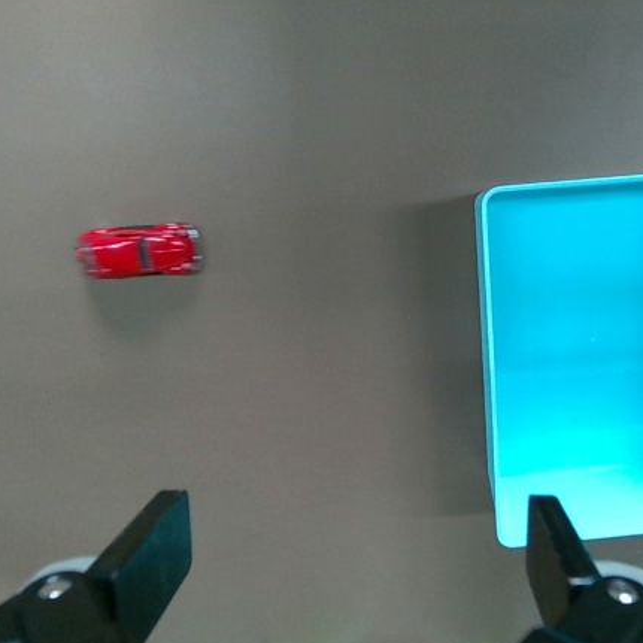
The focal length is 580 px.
What movement along the gripper's own three axes takes its tips to the car (inches)?
Answer: 8 inches to the left; 2 inches up; 12 inches forward
you're the gripper. is the box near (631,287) less than 30 inches from your fingertips?
Answer: yes
